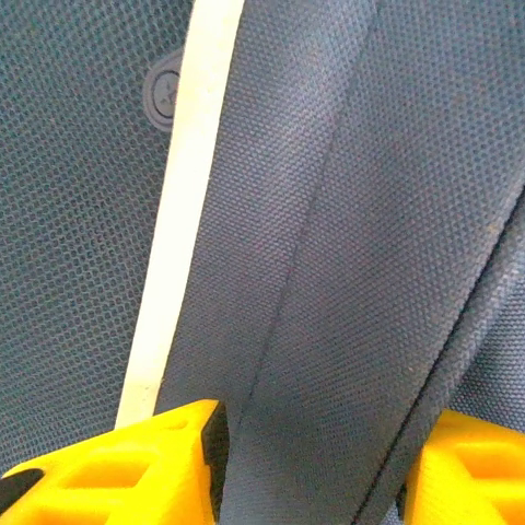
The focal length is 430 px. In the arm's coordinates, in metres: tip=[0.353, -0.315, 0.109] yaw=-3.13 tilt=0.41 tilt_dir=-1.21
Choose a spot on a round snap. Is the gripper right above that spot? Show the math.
Round snap: at (164, 93)
Spot straight below the gripper: (308, 419)
Offset right in the image ≈ -0.032 m
Offset up in the image ≈ 0.071 m
Image right, in the arm's axes = (cos(yaw), sin(yaw)) = (cos(-3.13), sin(-3.13)) = (-1.000, -0.012)
Image up, in the arm's axes = (-sin(yaw), cos(yaw)) = (0.012, -1.000)
Move = offset right × image right + offset up × image up = -0.032 × (-1.000, -0.012) + 0.071 × (0.012, -1.000) = (0.033, -0.071) m
New position = tip + move = (0.353, -0.315) + (0.033, -0.071) = (0.386, -0.386) m
Distance to move = √(0.033² + (-0.071)²) = 0.078 m
Lined up (within 0.02 m)? 0.078 ≥ 0.02, so no
